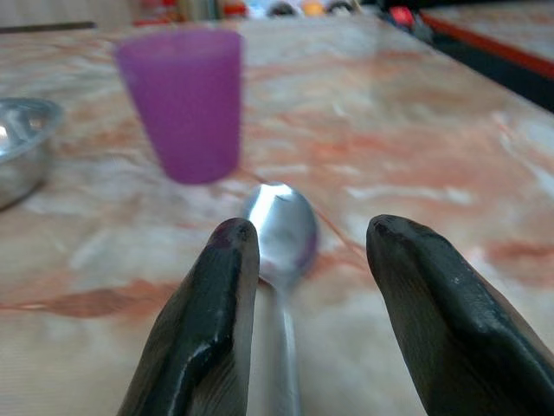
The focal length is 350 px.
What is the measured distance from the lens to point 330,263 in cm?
15.5

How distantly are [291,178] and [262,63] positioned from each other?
0.938 ft

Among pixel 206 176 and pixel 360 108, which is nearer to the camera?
pixel 206 176

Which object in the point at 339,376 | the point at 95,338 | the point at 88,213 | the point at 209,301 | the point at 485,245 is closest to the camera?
the point at 209,301

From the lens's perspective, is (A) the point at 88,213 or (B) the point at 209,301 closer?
(B) the point at 209,301

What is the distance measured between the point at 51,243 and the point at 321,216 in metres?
0.14

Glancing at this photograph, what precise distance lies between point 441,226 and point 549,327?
0.198 feet

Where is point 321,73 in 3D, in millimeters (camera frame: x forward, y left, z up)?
(399, -52, 151)

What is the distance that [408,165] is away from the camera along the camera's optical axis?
0.22 metres

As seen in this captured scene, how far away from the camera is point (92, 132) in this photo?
29.1 centimetres

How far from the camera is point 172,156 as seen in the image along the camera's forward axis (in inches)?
8.06

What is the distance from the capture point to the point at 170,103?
180 millimetres

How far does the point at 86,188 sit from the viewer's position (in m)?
0.22

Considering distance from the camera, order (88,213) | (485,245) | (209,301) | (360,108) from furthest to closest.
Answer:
(360,108)
(88,213)
(485,245)
(209,301)

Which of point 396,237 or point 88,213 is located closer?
point 396,237

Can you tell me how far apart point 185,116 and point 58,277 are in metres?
0.10

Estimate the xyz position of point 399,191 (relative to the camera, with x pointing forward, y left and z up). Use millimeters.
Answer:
(201, -71, 8)

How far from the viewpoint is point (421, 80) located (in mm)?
362

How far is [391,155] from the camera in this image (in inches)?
9.25

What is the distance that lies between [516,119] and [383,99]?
0.346 feet

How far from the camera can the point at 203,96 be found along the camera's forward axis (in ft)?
0.59

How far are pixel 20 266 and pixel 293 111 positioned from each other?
22.6 centimetres

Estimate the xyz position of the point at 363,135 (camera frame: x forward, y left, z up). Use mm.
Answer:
(262, -65, 52)
